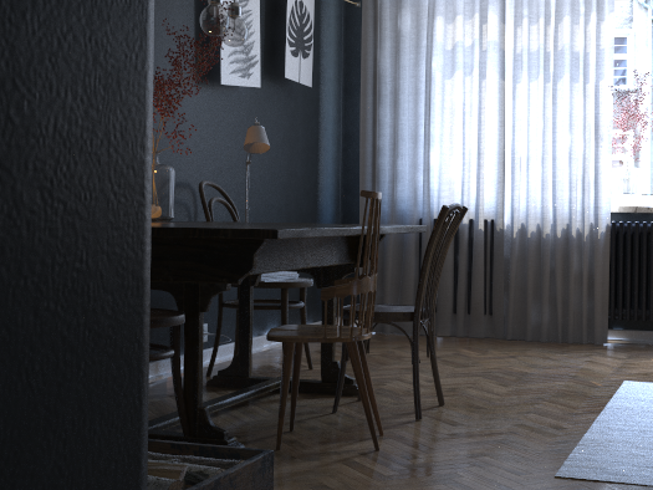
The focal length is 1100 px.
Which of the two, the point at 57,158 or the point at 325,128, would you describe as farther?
the point at 325,128

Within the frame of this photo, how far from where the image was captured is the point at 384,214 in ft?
23.3

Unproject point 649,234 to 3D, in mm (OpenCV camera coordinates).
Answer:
(1969, -64, 6623)

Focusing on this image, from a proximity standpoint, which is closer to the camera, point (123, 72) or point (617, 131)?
point (123, 72)

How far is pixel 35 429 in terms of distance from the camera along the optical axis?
1.29 metres

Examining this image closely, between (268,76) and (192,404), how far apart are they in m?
3.00

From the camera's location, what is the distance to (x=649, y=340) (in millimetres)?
6629

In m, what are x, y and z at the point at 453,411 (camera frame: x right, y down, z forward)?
(0.50, 0.65, 4.34)

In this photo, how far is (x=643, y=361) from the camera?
5.85 metres

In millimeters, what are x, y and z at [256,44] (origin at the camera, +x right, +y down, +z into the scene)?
(-367, -1065, 5841)

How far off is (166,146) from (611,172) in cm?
282

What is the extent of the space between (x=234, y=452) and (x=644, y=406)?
2.78m

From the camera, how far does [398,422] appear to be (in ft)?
13.5

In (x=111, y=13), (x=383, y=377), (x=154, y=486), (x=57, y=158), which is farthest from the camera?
(x=383, y=377)

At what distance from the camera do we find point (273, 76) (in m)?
6.28

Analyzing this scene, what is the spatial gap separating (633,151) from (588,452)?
343 centimetres

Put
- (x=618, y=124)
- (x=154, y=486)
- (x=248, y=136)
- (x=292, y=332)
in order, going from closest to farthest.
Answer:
(x=154, y=486)
(x=292, y=332)
(x=248, y=136)
(x=618, y=124)

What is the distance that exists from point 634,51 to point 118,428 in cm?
600

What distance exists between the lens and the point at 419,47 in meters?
6.96

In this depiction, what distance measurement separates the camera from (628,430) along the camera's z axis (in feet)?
12.9

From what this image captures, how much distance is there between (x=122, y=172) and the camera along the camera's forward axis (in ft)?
4.73

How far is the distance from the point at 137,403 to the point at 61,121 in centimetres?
40
